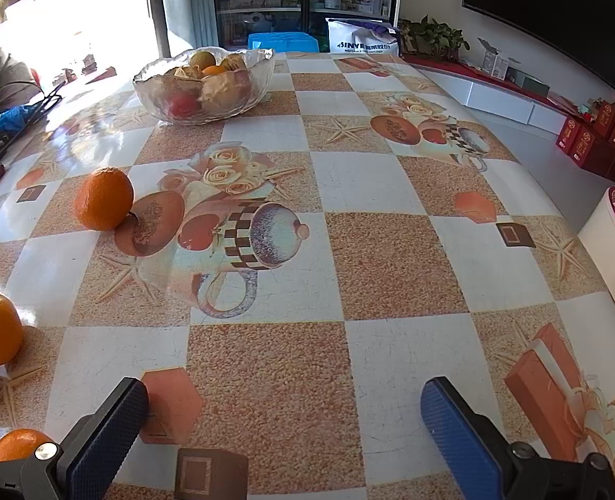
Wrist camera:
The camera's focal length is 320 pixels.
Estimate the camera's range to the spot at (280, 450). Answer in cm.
I'd estimate 9.3 cm.
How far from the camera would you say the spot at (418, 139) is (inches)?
Estimated at 9.5 in.
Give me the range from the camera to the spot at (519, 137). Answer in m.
Somewhere near 1.653 m.
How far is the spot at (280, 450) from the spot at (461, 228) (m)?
Straight line: 0.150 m.
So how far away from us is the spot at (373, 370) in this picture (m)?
Depth: 0.116 m.
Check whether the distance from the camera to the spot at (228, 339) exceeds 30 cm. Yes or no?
no
